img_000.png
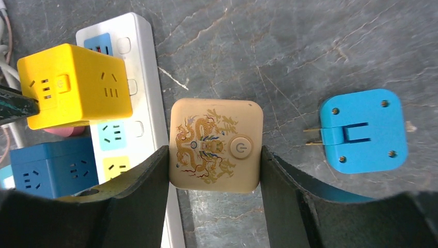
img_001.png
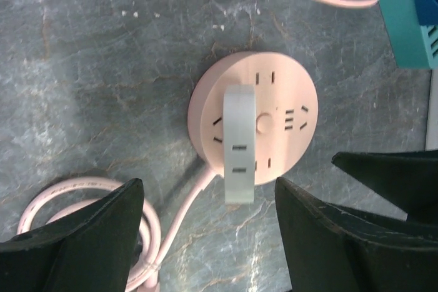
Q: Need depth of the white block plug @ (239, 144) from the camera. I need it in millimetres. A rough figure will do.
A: Around 138 millimetres.
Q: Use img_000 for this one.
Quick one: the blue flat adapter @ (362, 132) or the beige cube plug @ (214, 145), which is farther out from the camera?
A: It would be the blue flat adapter.
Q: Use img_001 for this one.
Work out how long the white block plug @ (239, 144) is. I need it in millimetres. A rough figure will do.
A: 66 millimetres end to end.
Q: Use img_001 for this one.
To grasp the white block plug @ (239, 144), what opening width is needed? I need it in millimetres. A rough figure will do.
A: My estimate is 16 millimetres.
